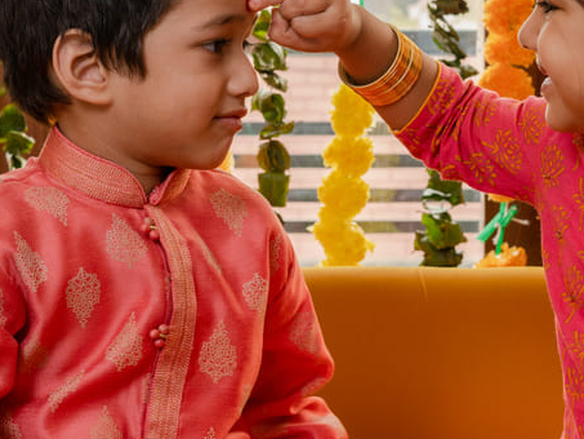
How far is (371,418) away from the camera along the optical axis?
1.88 metres

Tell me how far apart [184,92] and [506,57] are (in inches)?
33.7

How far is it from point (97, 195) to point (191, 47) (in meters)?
0.19

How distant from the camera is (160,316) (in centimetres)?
139

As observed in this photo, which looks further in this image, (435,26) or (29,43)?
(435,26)

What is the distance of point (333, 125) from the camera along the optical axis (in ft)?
7.14

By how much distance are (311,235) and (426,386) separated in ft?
1.94

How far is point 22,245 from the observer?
1.38 metres

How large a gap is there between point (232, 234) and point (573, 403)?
42 cm

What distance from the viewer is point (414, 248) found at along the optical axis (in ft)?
7.32

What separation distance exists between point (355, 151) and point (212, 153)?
76 centimetres

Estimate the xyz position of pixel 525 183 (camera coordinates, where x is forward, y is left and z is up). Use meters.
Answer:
(1.55, -0.28, 0.04)

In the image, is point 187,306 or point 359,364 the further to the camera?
point 359,364

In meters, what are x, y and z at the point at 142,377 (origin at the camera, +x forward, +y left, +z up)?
(1.40, 0.16, -0.17)

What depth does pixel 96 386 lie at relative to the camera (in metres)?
1.37

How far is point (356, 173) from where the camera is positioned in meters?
2.15

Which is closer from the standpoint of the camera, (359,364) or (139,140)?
(139,140)

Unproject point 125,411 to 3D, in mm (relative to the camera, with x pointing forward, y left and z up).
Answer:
(1388, 171, -199)

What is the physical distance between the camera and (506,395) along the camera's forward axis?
6.12ft

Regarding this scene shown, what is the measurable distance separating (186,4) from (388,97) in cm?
30

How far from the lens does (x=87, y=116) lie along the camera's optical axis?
1450 mm
